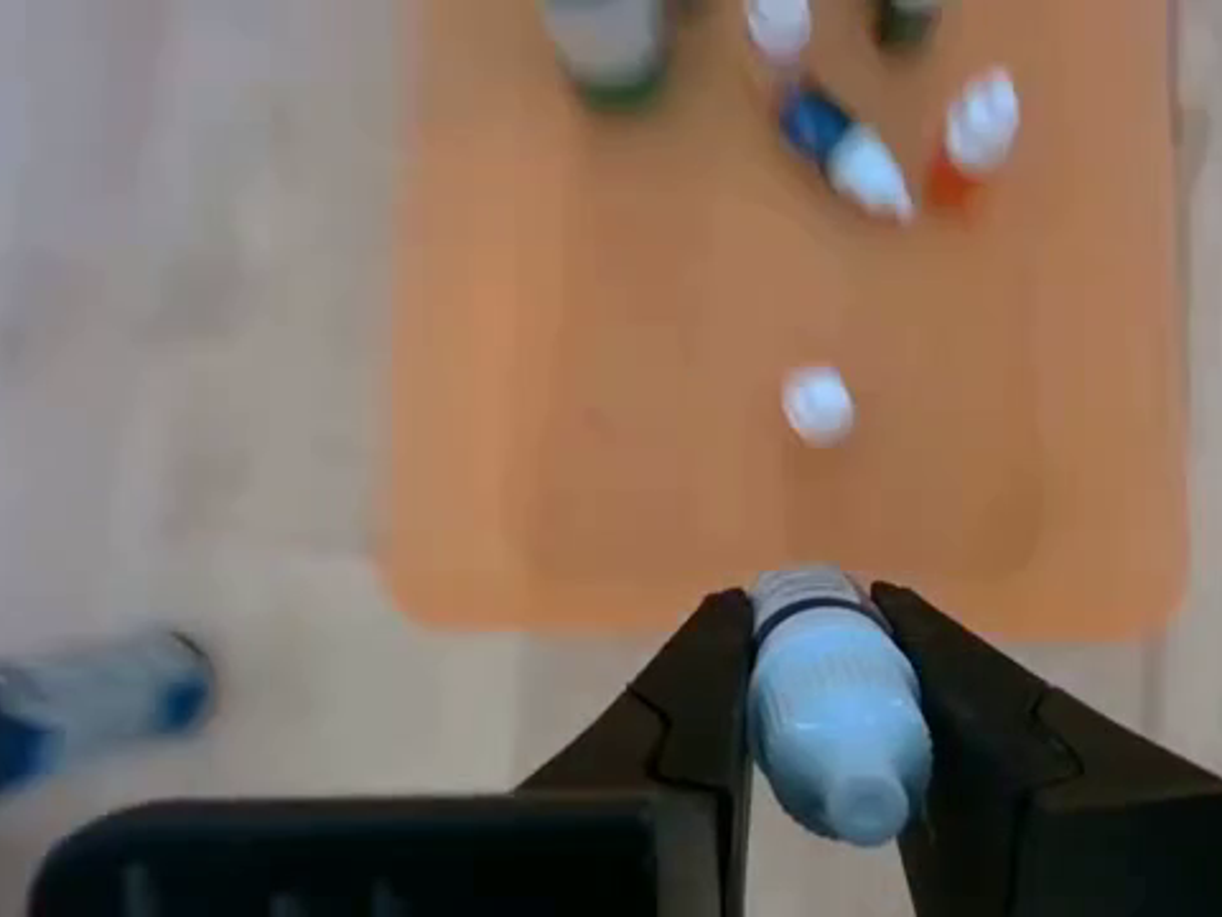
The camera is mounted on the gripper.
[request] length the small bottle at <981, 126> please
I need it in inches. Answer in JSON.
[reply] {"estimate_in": 1.6}
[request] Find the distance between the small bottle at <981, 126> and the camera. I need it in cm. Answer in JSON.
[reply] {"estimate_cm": 22.4}
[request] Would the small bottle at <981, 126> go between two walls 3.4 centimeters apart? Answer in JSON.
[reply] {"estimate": true}
